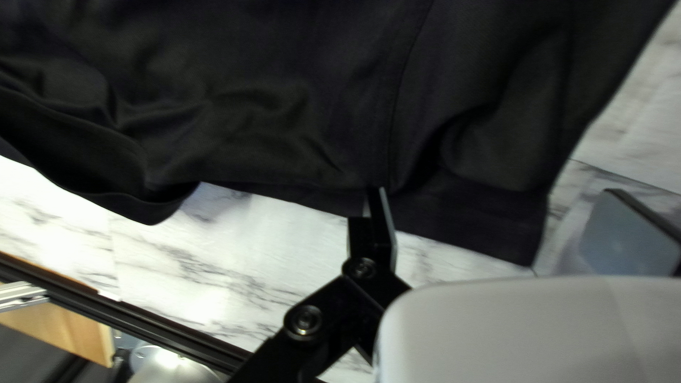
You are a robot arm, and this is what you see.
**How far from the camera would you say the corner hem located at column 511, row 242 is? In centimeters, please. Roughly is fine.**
22 centimeters

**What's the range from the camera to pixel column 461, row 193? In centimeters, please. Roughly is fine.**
21 centimeters

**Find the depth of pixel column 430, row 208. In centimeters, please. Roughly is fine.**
23 centimeters

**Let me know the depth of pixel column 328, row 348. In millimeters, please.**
99 millimeters

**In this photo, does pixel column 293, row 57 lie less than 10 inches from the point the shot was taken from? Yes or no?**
yes

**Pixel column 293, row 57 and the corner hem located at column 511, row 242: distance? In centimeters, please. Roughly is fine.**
17 centimeters

